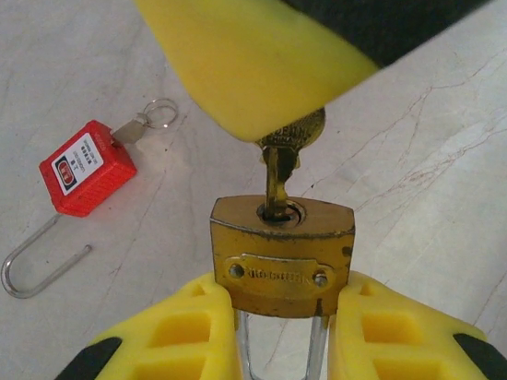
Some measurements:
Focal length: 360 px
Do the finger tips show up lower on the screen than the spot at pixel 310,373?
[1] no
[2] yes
1

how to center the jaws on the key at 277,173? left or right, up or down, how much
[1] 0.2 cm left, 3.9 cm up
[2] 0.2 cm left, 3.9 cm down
1

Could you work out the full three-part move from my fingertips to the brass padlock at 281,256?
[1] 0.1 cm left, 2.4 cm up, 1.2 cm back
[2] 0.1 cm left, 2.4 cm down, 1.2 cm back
1

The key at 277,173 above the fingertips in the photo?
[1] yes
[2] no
1

